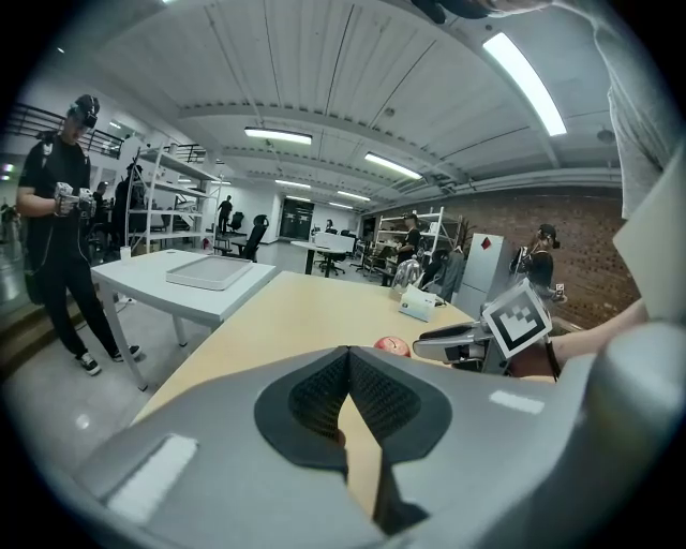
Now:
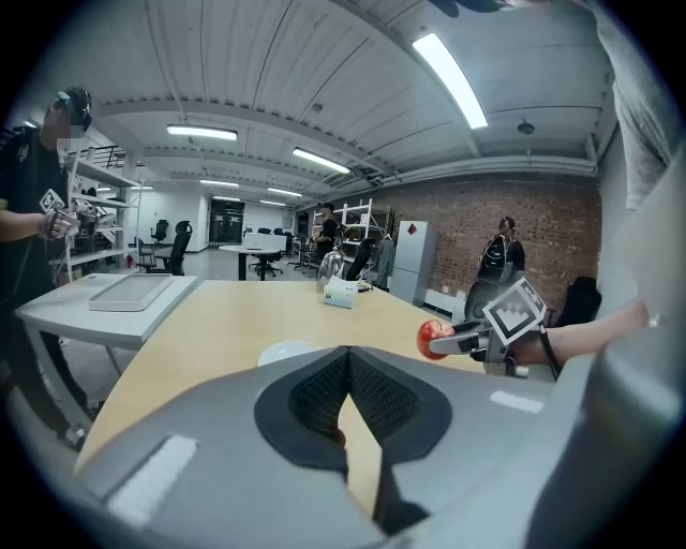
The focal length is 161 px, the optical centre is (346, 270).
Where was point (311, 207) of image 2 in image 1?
[378, 212]
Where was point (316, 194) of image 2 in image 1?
[384, 199]
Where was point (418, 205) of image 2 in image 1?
[493, 217]
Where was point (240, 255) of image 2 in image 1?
[309, 252]
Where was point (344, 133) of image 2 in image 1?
[416, 138]
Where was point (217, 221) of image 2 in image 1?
[288, 218]
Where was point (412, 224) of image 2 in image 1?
[486, 238]
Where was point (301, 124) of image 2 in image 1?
[373, 130]
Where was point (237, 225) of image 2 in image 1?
[306, 224]
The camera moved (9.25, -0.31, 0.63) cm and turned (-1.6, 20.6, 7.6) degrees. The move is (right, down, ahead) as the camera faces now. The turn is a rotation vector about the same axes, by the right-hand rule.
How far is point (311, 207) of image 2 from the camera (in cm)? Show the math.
Same point in image 1: (378, 212)
Lens distortion: small
Without the rotation = (378, 212) rotated by (1.6, -20.6, -7.6) degrees = (311, 207)
Disparity in x = 311 - 311 = 0 px, too small to triangulate
Depth by eye ≈ 513.2 cm
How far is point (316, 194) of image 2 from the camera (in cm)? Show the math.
Same point in image 1: (384, 199)
Lens distortion: small
Without the rotation = (384, 199) rotated by (1.6, -20.6, -7.6) degrees = (316, 194)
Disparity in x = 316 - 316 = 0 px, too small to triangulate
Depth by eye ≈ 517.5 cm
